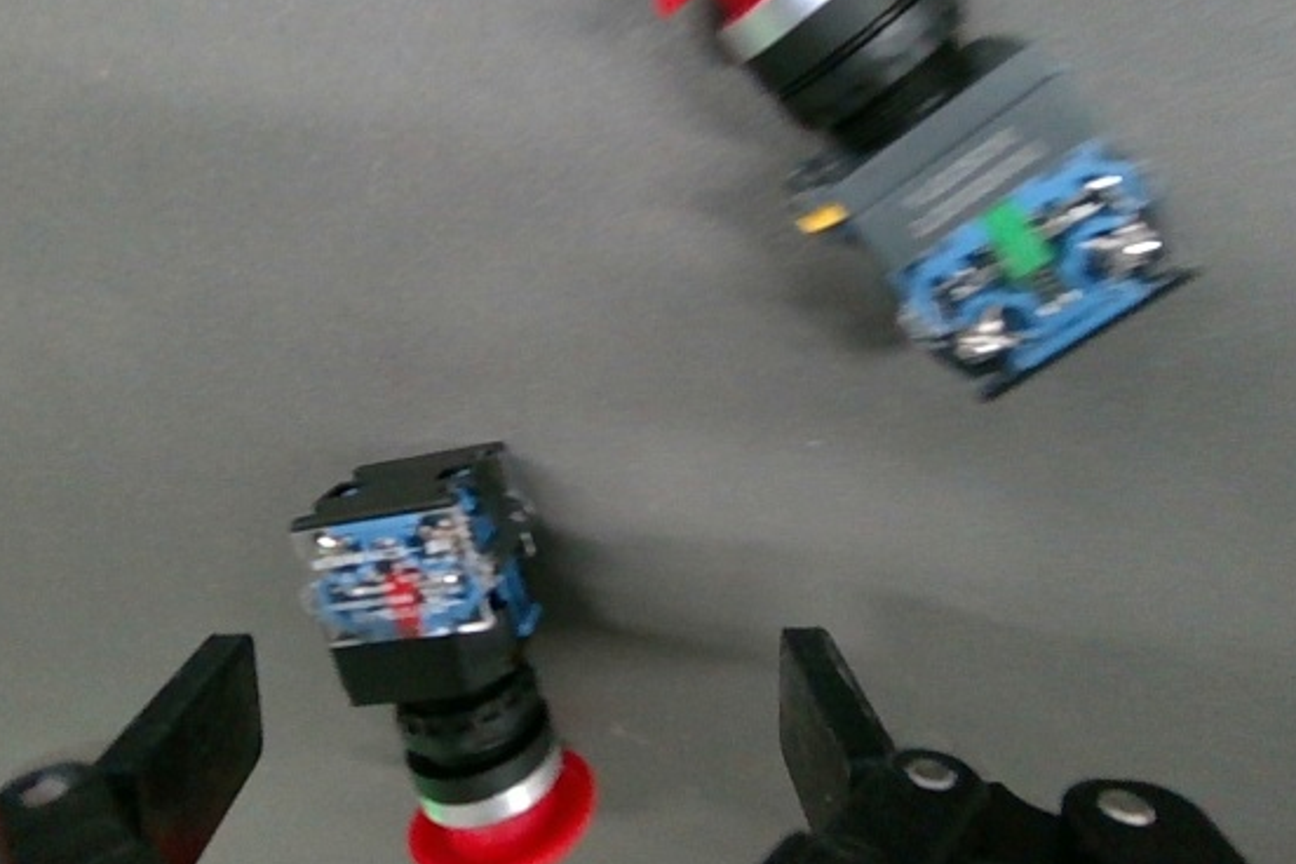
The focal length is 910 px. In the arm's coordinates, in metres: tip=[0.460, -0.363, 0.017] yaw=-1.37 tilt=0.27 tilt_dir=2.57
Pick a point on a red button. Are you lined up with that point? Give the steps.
Red button: pixel (437, 667)
Going straight down, the gripper lands at: (533, 665)
Offset right in the image ≈ -0.014 m
Offset up in the image ≈ 0.006 m
Image right, in the arm's axes = (cos(yaw), sin(yaw)) = (cos(-1.37), sin(-1.37)) = (0.199, -0.980)
Image up, in the arm's axes = (-sin(yaw), cos(yaw)) = (0.980, 0.199)
Move = offset right · image right + offset up · image up = -0.014 · (0.199, -0.980) + 0.006 · (0.980, 0.199) = (0.003, 0.015) m
Target = tip + move = (0.460, -0.363) + (0.003, 0.015) = (0.463, -0.348) m
Distance to move = √(0.003² + 0.015²) = 0.015 m
Lined up (within 0.02 m)? 0.015 < 0.02, so yes
